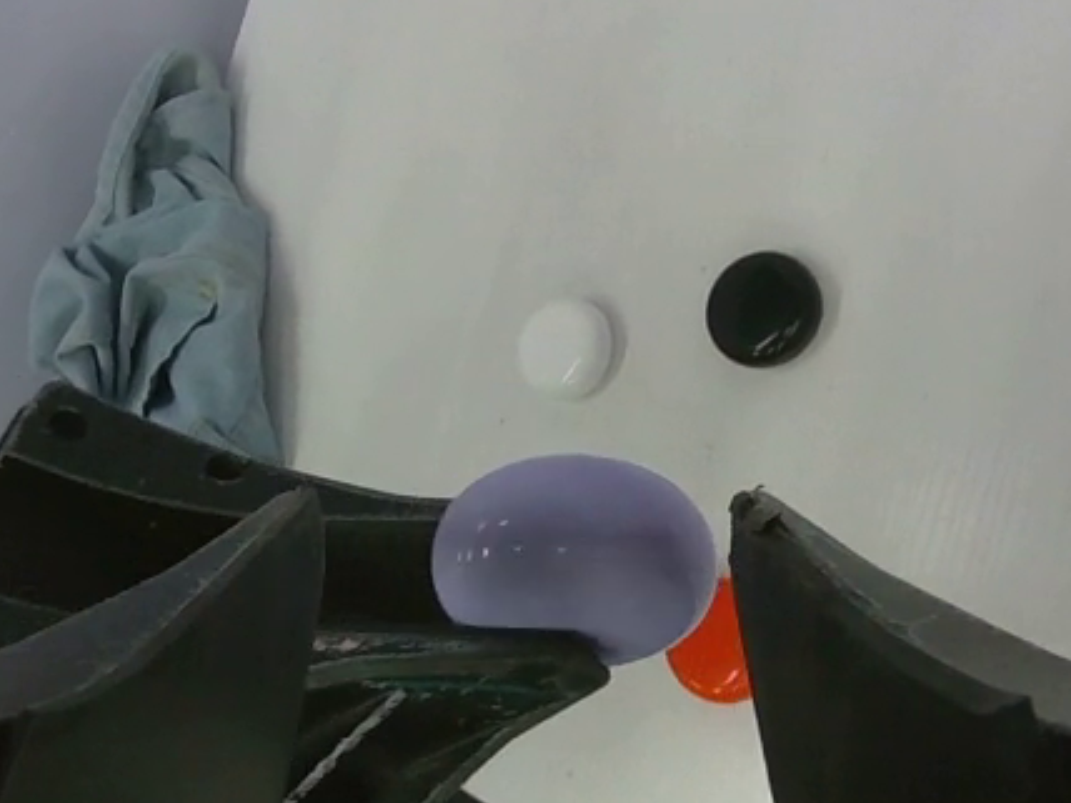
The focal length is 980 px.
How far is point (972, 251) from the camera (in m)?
0.371
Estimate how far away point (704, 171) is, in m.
0.450
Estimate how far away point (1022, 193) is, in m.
0.364
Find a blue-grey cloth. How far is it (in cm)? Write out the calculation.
Location: (151, 298)
Edges: (46, 267), (266, 255)
Span in pixels = √((266 - 46)² + (267 - 255)²) = 220 px
True span ≈ 14.8 cm
Depth = focal length · true span / span in pixels = 980 · 14.8 / 220 = 65.9 cm
